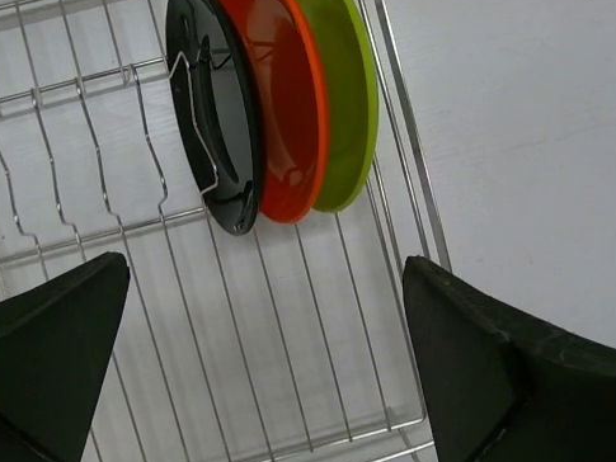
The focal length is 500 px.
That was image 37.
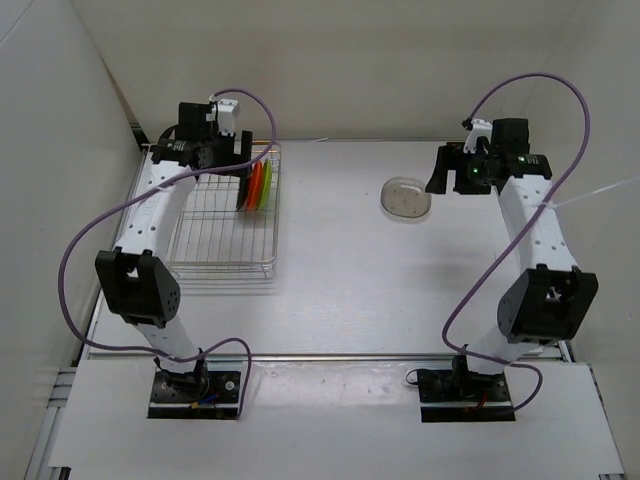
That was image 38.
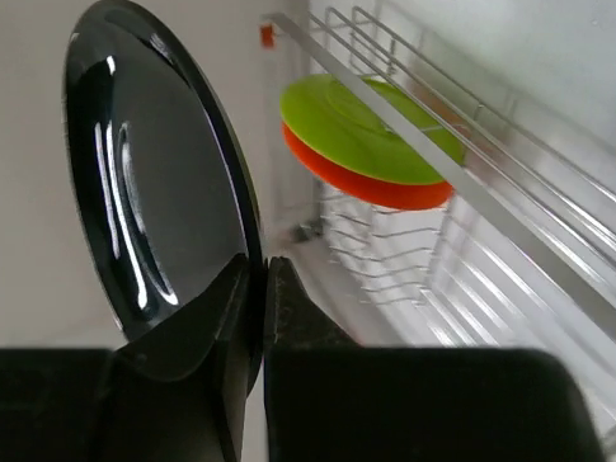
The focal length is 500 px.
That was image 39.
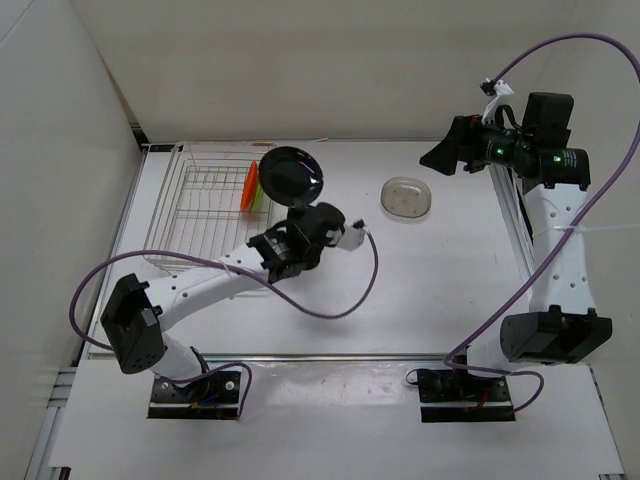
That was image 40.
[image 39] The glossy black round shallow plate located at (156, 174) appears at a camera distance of 195 millimeters.
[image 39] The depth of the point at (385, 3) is 449 millimeters.
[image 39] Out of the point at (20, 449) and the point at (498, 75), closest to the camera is the point at (20, 449).
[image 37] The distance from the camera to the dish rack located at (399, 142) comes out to 383 millimeters.
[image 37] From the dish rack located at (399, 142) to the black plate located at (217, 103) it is 165 millimeters.
